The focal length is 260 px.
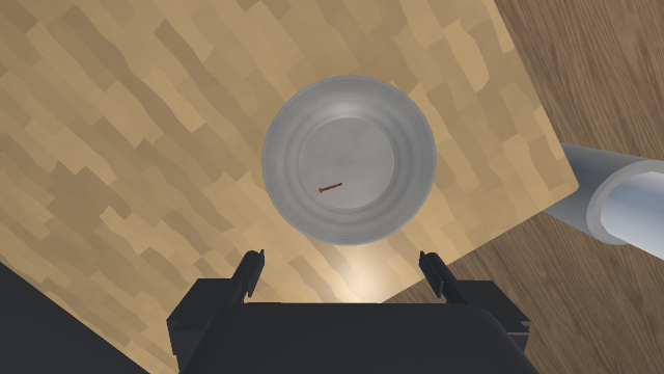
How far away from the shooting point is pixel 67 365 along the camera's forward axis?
0.382m

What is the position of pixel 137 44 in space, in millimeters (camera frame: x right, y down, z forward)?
(-169, -124, 225)

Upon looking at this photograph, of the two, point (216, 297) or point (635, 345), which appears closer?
point (216, 297)

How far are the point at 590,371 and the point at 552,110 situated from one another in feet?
4.202

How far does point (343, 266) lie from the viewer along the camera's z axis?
0.296 meters

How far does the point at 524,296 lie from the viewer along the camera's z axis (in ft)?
3.553

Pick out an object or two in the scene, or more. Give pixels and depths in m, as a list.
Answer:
- plate [353, 153]: 0.251 m
- bolt [330, 187]: 0.258 m

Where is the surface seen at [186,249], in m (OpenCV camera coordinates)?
(-0.163, 0.070, 0.290)

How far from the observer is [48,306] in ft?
1.314

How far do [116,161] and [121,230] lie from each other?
0.078m

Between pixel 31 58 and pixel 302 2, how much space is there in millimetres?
245

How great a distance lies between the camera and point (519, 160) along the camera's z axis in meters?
0.257

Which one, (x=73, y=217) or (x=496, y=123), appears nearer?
(x=496, y=123)

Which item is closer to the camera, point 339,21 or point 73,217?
point 339,21

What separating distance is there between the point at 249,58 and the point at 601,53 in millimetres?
1103

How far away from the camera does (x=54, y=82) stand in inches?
9.24

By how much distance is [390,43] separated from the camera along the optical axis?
0.224 m

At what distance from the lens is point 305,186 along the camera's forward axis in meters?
0.261
